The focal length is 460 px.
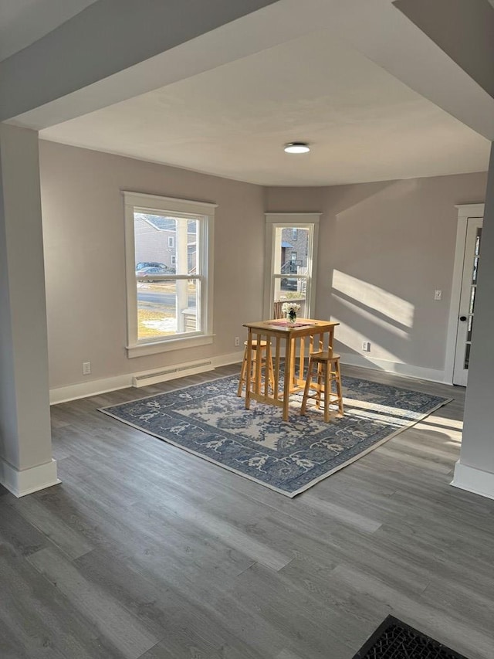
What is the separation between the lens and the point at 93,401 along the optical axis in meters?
4.61

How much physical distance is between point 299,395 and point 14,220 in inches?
131

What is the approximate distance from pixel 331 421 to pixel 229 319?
2.59m

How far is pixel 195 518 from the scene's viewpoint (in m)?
2.59

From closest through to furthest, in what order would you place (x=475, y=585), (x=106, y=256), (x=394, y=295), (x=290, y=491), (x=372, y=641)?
1. (x=372, y=641)
2. (x=475, y=585)
3. (x=290, y=491)
4. (x=106, y=256)
5. (x=394, y=295)

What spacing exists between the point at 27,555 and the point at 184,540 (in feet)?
2.52

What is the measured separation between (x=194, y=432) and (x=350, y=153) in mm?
2969

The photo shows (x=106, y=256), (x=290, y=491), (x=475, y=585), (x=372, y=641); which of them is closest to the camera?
(x=372, y=641)

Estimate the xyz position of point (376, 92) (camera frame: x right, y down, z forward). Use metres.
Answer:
(0.78, -1.44, 2.78)

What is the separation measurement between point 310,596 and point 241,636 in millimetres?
384

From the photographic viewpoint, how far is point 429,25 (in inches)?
55.1

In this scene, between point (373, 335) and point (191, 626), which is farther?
point (373, 335)

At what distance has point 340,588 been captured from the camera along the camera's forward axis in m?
2.08

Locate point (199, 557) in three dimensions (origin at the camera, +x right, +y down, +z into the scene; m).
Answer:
(-0.23, 1.13, 2.27)

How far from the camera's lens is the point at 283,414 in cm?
417

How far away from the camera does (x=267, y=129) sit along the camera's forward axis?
3.62 metres

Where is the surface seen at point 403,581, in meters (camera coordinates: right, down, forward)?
(0.73, 1.18, 2.14)

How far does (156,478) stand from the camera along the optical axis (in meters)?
3.05

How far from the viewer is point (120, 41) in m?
1.73

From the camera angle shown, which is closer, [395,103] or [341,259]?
[395,103]

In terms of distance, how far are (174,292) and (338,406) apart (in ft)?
8.10

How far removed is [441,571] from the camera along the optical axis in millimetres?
2215

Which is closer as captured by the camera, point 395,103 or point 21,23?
point 21,23
